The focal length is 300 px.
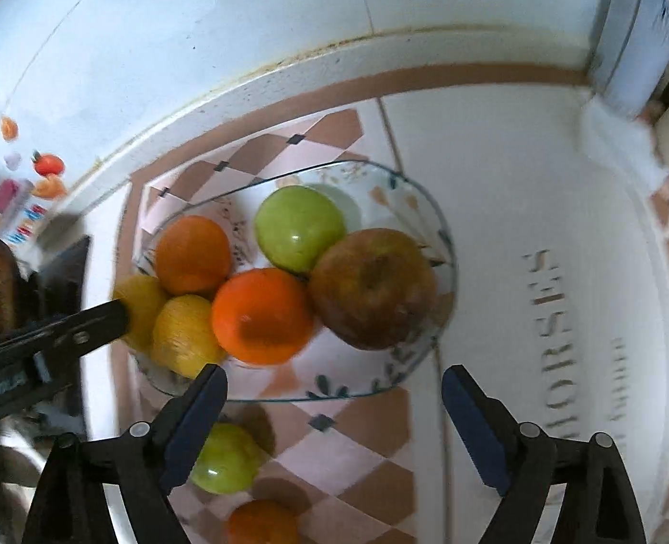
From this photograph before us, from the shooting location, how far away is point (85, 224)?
345 mm

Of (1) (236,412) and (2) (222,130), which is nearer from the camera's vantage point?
(1) (236,412)

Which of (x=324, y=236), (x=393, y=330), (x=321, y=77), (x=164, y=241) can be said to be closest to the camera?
(x=393, y=330)

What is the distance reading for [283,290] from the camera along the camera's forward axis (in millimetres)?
157

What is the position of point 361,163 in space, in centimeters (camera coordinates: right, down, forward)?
(1.9, -7.5, 19.5)

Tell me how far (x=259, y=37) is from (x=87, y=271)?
36.7cm

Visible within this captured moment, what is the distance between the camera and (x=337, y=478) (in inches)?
6.73

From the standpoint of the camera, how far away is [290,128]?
10.21 inches

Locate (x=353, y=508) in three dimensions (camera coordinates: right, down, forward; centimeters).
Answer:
(1.4, 16.7, 16.1)

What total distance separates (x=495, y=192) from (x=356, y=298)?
0.14 m

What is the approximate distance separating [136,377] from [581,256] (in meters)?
0.41

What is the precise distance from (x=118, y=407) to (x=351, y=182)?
13.04 inches

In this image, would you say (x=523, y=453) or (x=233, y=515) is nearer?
(x=523, y=453)

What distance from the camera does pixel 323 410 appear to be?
18.7 cm

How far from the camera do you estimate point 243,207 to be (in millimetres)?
225

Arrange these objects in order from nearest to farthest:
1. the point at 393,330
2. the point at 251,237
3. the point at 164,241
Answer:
the point at 393,330 < the point at 164,241 < the point at 251,237

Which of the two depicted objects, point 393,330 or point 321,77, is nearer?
point 393,330

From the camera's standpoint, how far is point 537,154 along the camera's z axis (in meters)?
0.19

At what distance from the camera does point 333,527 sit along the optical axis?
0.522ft

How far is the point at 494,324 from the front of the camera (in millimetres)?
172

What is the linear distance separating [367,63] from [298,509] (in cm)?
39.3

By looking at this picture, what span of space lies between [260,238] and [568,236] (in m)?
0.22

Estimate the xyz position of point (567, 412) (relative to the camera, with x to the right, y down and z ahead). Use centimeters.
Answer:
(16.2, 9.4, 14.0)
